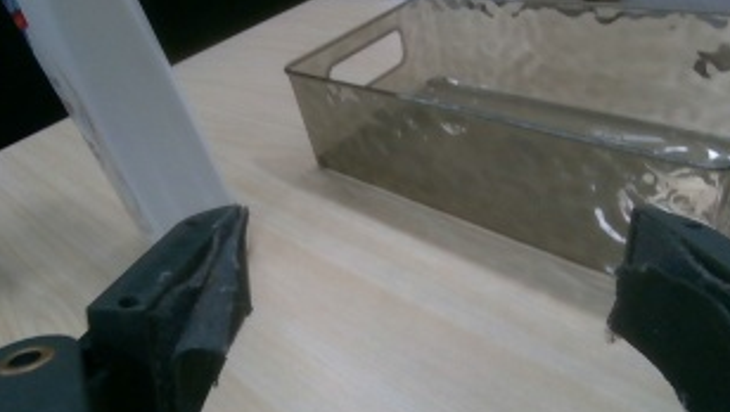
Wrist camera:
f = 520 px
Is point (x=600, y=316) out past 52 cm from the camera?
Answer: No.
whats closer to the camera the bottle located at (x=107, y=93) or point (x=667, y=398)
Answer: point (x=667, y=398)
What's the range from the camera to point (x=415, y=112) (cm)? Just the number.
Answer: 26.7
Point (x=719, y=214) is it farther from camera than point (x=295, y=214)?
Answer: No.
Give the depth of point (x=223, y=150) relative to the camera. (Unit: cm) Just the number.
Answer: 43.2
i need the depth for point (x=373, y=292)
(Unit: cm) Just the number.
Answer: 27.1
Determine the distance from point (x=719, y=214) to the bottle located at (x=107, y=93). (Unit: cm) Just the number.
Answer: 25.8
